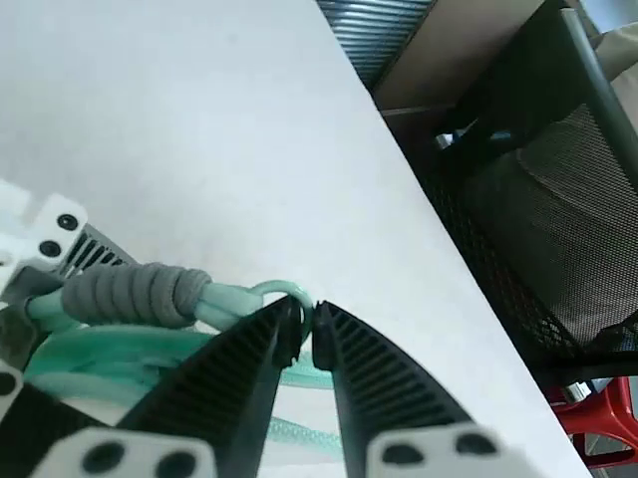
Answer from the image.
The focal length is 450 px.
- Camera-to-spot at pixel x=201, y=263 range?
- ~36.7 cm
- Figure out whether the spot at pixel x=223, y=30 or the spot at pixel x=565, y=263 is nearer the camera.
- The spot at pixel x=223, y=30
- Estimate the distance between the camera and the spot at pixel x=615, y=196.
- ~61.8 cm
- Estimate how far from the lens the spot at pixel x=143, y=271 is.
- ~13.4 cm
